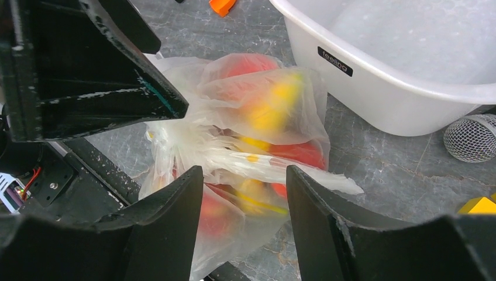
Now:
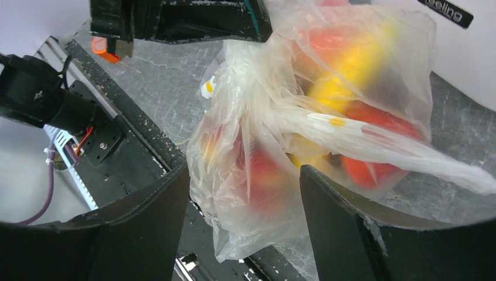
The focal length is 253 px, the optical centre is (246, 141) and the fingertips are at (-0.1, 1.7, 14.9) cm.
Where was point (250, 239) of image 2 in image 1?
[201, 264]
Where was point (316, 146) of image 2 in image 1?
[241, 177]
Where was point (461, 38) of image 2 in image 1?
[349, 82]
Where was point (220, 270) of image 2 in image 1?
out of view
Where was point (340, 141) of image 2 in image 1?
[256, 173]
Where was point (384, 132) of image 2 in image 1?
[286, 162]
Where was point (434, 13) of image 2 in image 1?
[329, 64]
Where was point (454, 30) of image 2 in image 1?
[344, 77]
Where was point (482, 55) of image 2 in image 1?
[364, 94]
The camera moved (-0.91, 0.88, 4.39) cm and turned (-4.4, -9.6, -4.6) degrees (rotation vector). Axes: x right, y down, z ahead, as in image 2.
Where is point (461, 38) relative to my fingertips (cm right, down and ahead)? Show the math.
Same point in image 1: (349, 82)
Lens distortion: small
Without the rotation = (349, 82) rotated by (4.4, 9.6, 4.6) degrees = (411, 66)
Disparity in x = 411 - 461 = -50 px
Pixels from centre = 411 - 246 = 165 px
Depth = (focal length · move right - pixels from centre · move ahead) / disparity = (253 · (-0.91) - 165 · 4.39) / (-50) = (-230.23 - 724.35) / (-50) = -954.58 / (-50) = 19.1 cm
Right of the camera ≈ 16.4 cm
Down from the camera ≈ -7.9 cm
Offset = (right, down, depth) - fingertips = (16.4, -7.9, 19.1) - (-0.1, 1.7, 14.9) = (16.5, -9.6, 4.2) cm
Between the fingers? no
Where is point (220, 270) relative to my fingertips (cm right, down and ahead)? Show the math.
Same point in image 1: out of view, so can't triangulate
Depth by eye ≈ 28.6 cm
Right of the camera = (x - centre x) · depth / focal length = (220 - 246) · 28.6 / 253 = -2.9 cm
Down from the camera = (y - centre y) · depth / focal length = (270 - 141) · 28.6 / 253 = 14.6 cm
Offset = (right, down, depth) - fingertips = (-2.9, 14.6, 28.6) - (-0.1, 1.7, 14.9) = (-2.8, 12.9, 13.7) cm
Between the fingers? no
